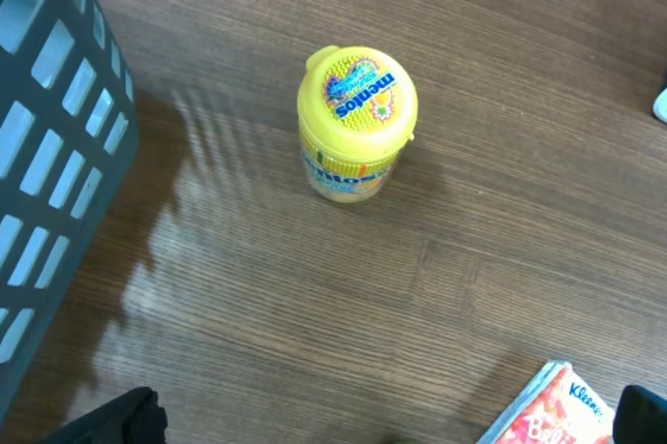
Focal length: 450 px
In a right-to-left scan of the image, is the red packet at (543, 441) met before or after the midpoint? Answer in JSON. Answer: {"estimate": "before"}
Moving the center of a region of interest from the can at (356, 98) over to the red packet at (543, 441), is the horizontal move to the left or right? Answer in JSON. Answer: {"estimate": "right"}
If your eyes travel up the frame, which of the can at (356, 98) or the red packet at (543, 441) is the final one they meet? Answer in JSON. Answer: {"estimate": "the can"}
